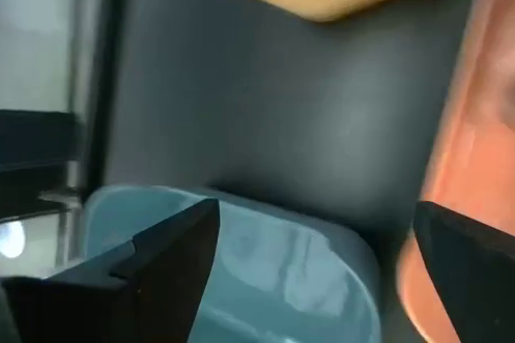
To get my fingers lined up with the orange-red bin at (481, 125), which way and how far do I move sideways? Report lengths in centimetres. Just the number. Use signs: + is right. +15.6
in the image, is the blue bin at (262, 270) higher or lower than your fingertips lower
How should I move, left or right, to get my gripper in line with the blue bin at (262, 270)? left
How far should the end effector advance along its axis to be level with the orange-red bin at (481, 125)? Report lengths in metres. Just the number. 0.185
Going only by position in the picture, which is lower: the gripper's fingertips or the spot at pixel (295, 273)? the spot at pixel (295, 273)
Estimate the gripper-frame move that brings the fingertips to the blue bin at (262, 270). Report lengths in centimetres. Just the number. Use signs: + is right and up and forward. (-3.9, -19.5, +22.1)
